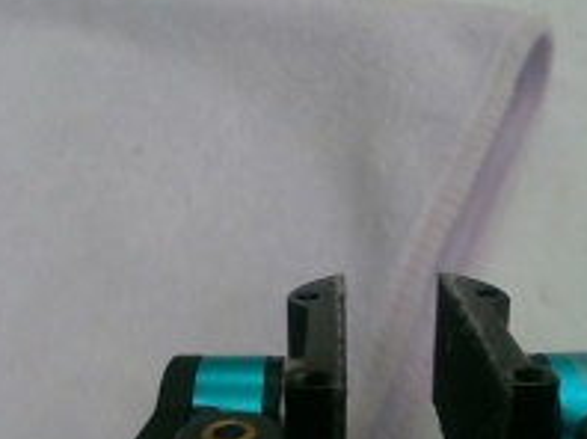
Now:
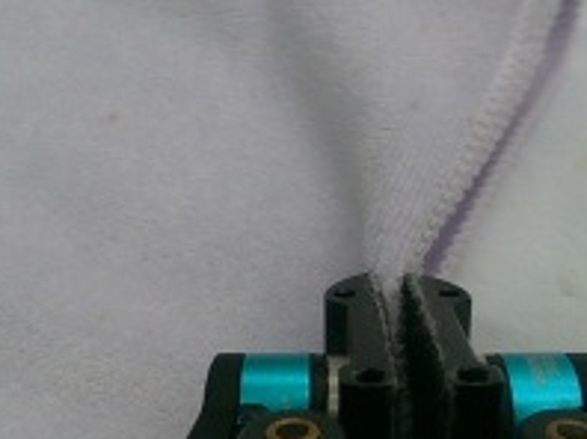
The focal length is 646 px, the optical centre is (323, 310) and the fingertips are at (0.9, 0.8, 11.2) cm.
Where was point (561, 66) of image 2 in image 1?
[539, 112]
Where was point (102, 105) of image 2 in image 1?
[130, 140]
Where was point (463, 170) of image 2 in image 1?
[453, 200]
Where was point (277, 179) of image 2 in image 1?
[263, 205]
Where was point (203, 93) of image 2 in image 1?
[214, 132]
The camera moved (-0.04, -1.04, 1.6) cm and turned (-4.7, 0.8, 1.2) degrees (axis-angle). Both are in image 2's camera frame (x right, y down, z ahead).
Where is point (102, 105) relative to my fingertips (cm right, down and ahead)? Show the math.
Match in image 1: (130, 140)
Lens distortion: small
Corrected for the turn = (130, 140) rotated by (4.7, -0.8, -1.2) degrees = (111, 85)
Disparity in y = 85 − 105 = -20 px
Pixels from centre = 85 − 310 = -225 px
Depth = (focal length × move down − pixels from centre × move ahead) ÷ disparity = (646 × (-1.04) − (-225) × 1.6) ÷ (-20) = (-671.84 − (-360)) ÷ (-20) = -311.84 ÷ (-20) = 15.6 cm
Right of the camera = (x − centre x) × depth ÷ focal length = (102 − 323) × 15.6 ÷ 646 = -5.3 cm
Down from the camera = (y − centre y) × depth ÷ focal length = (105 − 310) × 15.6 ÷ 646 = -5.0 cm
From the fingertips = (right, down, depth) − fingertips = (-5.3, -5.0, 15.6) − (0.9, 0.8, 11.2) = (-6.2, -5.8, 4.4) cm
Between the fingers? no
